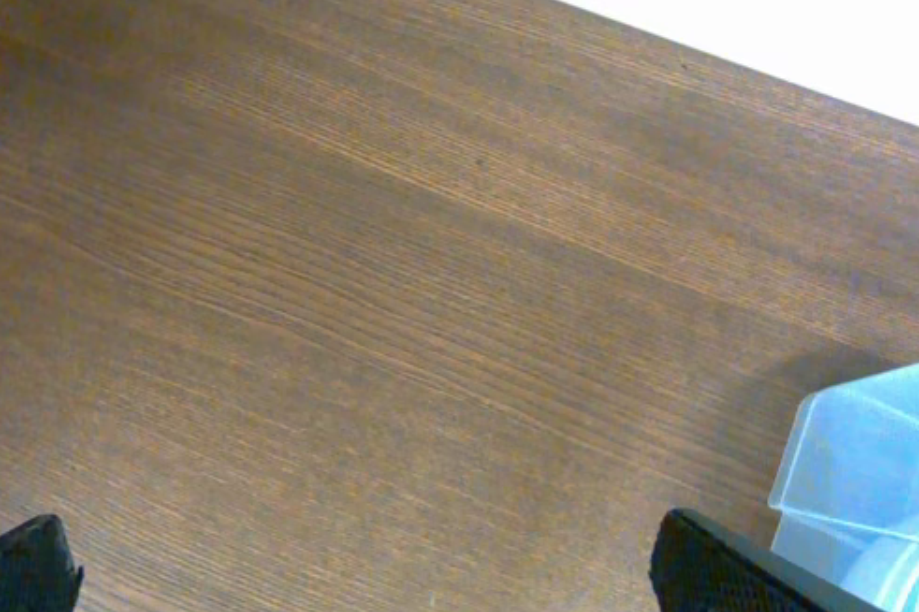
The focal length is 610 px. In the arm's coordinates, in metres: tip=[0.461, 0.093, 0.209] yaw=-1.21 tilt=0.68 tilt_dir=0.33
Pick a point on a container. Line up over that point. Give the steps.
Container: at (869, 489)
Spot straight below the gripper: (357, 495)
Error right in the picture ≈ 0.260 m
Error up in the picture ≈ 0.004 m
Picture right, in the arm's axes = (cos(yaw), sin(yaw)) = (cos(-1.21), sin(-1.21)) = (0.353, -0.936)
Picture up, in the arm's axes = (-sin(yaw), cos(yaw)) = (0.936, 0.353)
Move = error right × picture right + error up × picture up = 0.260 × (0.353, -0.936) + 0.004 × (0.936, 0.353) = (0.096, -0.242) m
Goal = tip + move = (0.461, 0.093) + (0.096, -0.242) = (0.557, -0.149) m
Length of the move = √(0.096² + (-0.242)²) = 0.260 m
Lined up already (within 0.02 m)? 0.260 ≥ 0.02, so no
